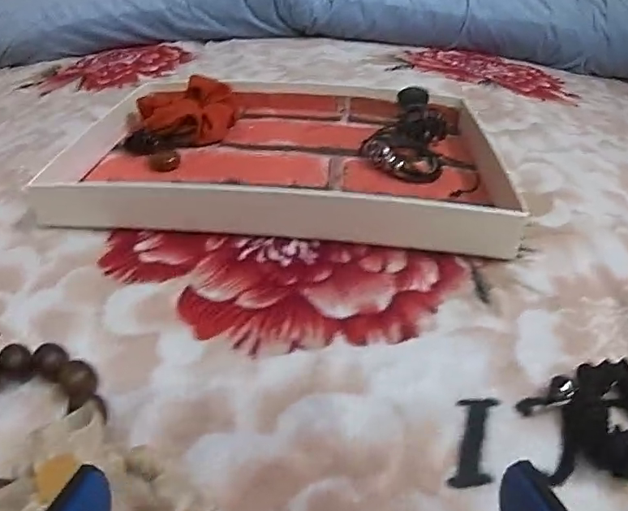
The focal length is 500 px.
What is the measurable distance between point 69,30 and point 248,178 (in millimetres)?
698

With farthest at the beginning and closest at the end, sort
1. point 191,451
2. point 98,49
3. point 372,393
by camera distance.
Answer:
point 98,49
point 372,393
point 191,451

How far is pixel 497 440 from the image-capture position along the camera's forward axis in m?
0.192

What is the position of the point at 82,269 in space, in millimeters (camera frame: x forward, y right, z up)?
(287, -143, -5)

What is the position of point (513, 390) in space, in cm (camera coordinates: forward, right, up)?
(21.7, 9.5, -6.1)

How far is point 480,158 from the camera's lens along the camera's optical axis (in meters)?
0.401

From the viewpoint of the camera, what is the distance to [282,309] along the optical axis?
0.261 metres

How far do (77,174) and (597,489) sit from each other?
0.403 m

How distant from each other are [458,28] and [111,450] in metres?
0.844

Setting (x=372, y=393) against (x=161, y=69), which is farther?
(x=161, y=69)

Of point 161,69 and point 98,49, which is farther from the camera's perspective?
point 98,49

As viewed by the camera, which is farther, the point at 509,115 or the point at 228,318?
the point at 509,115

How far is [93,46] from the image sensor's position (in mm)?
820

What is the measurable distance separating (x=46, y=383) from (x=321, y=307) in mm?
147

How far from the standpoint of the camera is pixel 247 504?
0.167m

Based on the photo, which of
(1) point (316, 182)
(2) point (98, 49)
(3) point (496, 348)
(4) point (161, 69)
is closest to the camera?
(3) point (496, 348)

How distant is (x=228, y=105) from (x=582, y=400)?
0.389 meters

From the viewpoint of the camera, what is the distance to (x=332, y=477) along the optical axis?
0.178 meters

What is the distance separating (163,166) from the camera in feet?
1.253

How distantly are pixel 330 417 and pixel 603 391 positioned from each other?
13.2cm

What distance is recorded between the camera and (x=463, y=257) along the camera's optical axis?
31.2cm

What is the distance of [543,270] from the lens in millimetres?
298

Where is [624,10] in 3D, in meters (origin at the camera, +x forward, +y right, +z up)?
(0.734, 0.583, 0.488)
